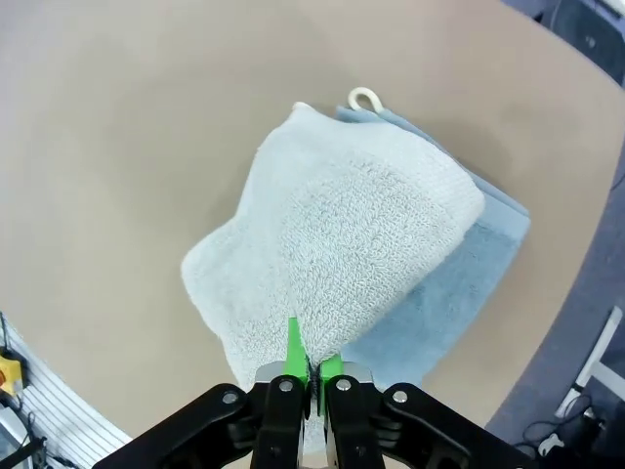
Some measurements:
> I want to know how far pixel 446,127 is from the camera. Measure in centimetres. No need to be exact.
27 centimeters.
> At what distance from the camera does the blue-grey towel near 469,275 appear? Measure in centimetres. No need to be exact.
25 centimeters.
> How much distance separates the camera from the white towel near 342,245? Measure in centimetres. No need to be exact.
15 centimeters.
